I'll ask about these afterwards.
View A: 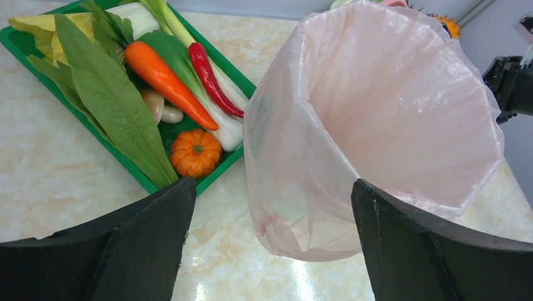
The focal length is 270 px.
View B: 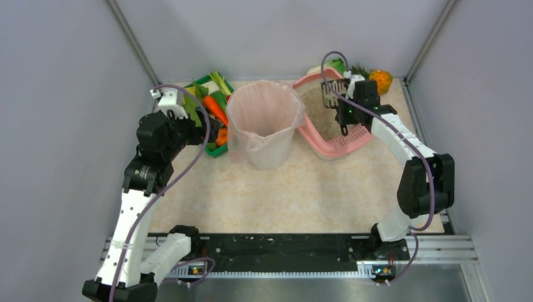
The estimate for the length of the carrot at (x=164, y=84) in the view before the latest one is 17.2 cm.
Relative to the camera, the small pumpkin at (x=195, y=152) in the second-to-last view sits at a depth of 41.1 cm.
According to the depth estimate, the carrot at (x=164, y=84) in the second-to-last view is 39.8 cm from the camera.
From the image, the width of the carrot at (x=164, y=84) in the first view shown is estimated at 3.5 cm.
